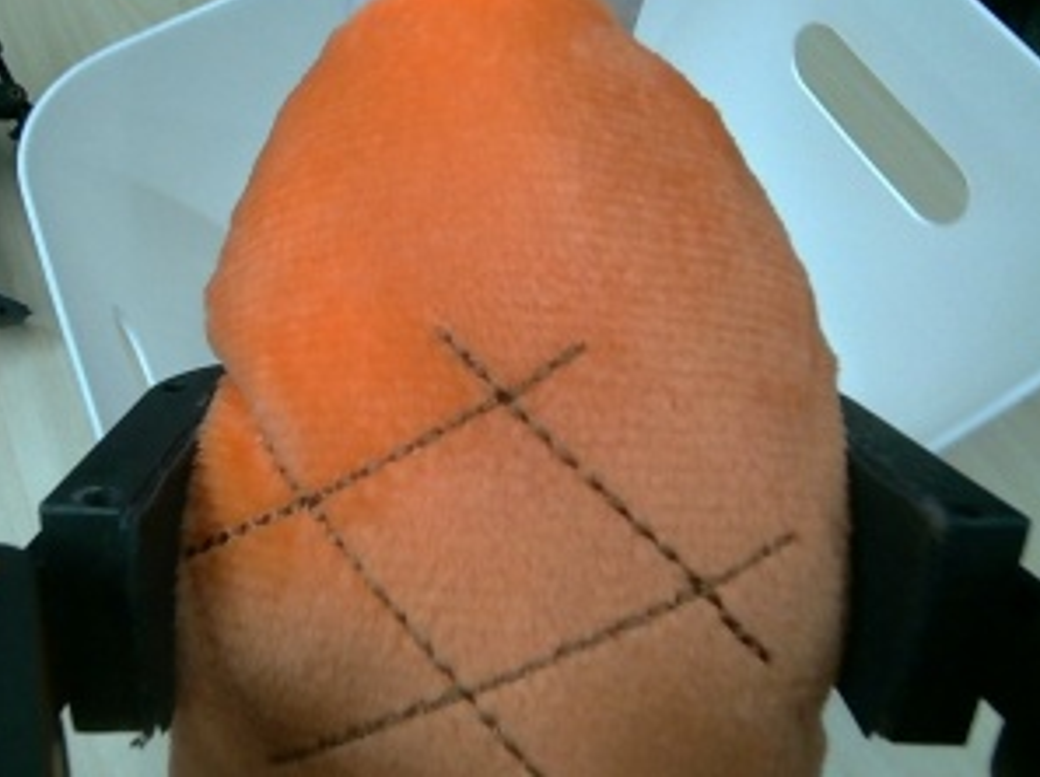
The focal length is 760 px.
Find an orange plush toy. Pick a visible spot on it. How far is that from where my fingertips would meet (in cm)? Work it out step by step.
Where the fingertips would meet: at (472, 400), depth ≈ 11.2 cm
Orange plush toy: at (509, 372), depth ≈ 6.2 cm
Forward = object depth - fingertip depth = 6.2 - 11.2 = -5.0 cm
Right of the fingertips ≈ -0.1 cm
Down from the fingertips ≈ -0.5 cm
Total distance = √(forward² + right² + down²) = √((-5.0)² + (-0.1)² + (-0.5)²) = 5.0 cm
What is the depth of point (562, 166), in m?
0.06
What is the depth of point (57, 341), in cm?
33.8
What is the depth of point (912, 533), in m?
0.07
